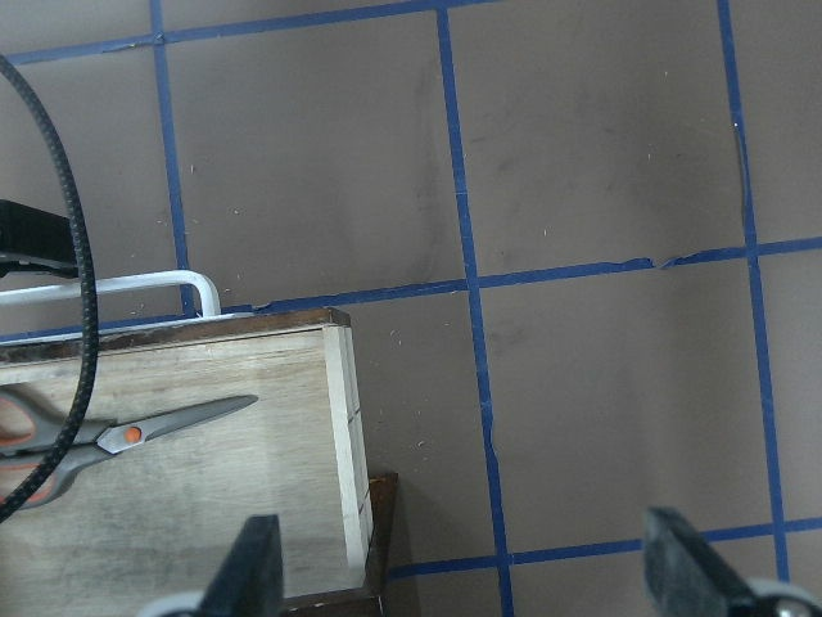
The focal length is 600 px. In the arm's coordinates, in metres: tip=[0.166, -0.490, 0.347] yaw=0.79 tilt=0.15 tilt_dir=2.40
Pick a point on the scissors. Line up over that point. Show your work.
Scissors: at (30, 433)
Where the gripper would land: (434, 396)
Offset right in the image ≈ -0.264 m
Offset up in the image ≈ -0.006 m
Image right, in the arm's axes = (cos(yaw), sin(yaw)) = (cos(0.79), sin(0.79)) = (0.704, 0.710)
Image up, in the arm's axes = (-sin(yaw), cos(yaw)) = (-0.710, 0.704)
Move = offset right · image right + offset up · image up = -0.264 · (0.704, 0.710) + (-0.006) · (-0.710, 0.704) = (-0.182, -0.192) m
Goal = tip + move = (0.166, -0.490) + (-0.182, -0.192) = (-0.016, -0.682) m
Length of the move = √((-0.182)² + (-0.192)²) = 0.265 m
Lined up already (within 0.02 m)? 0.265 ≥ 0.02, so no
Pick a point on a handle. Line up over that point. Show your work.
Handle: at (175, 277)
Where the gripper would land: (434, 396)
Offset right in the image ≈ -0.157 m
Offset up in the image ≈ 0.091 m
Image right, in the arm's axes = (cos(yaw), sin(yaw)) = (cos(0.79), sin(0.79)) = (0.704, 0.710)
Image up, in the arm's axes = (-sin(yaw), cos(yaw)) = (-0.710, 0.704)
Move = offset right · image right + offset up · image up = -0.157 · (0.704, 0.710) + 0.091 · (-0.710, 0.704) = (-0.175, -0.047) m
Goal = tip + move = (0.166, -0.490) + (-0.175, -0.047) = (-0.009, -0.537) m
Length of the move = √((-0.175)² + (-0.047)²) = 0.181 m
Lined up already (within 0.02 m)? 0.181 ≥ 0.02, so no
